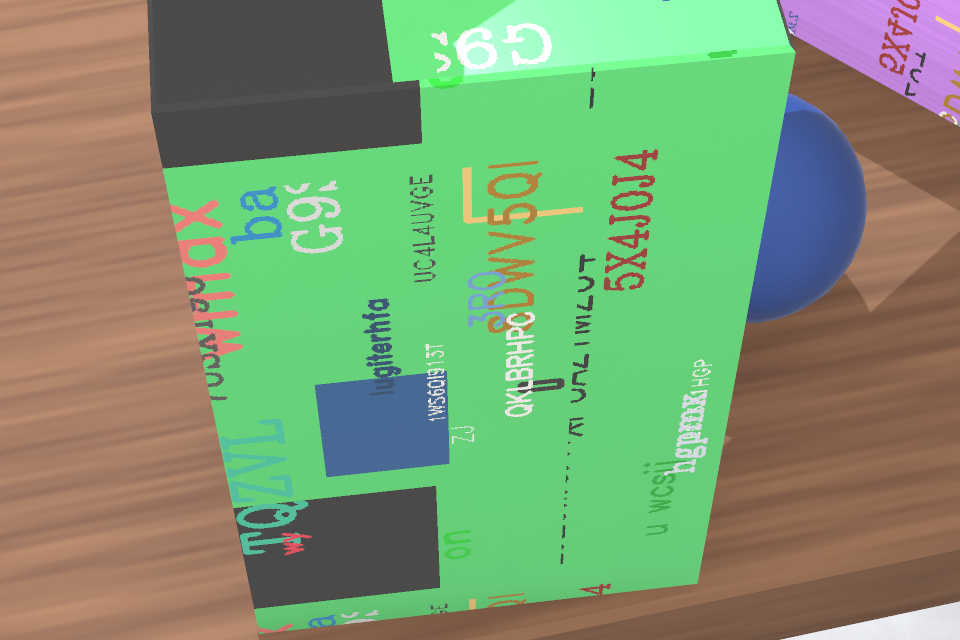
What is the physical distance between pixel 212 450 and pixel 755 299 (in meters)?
0.124

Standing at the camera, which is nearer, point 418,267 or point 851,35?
point 418,267

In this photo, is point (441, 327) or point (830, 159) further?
point (830, 159)

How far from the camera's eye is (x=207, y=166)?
28.2cm

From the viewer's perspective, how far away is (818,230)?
0.412m

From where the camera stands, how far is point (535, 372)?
1.102 ft

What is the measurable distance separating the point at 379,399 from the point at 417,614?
82mm

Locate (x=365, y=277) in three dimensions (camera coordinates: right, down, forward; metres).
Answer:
(-0.018, -0.007, 0.308)

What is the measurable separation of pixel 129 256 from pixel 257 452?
12.9cm

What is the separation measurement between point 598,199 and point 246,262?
5.5cm

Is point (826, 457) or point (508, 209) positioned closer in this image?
point (508, 209)

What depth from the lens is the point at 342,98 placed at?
27.4 cm

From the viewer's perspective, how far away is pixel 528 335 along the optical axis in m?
0.327

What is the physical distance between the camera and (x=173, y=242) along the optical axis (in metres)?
0.463

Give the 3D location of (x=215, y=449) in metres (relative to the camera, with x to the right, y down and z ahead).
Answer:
(-0.058, 0.029, 0.429)

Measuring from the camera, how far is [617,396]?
345mm

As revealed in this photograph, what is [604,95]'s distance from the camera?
28.1cm
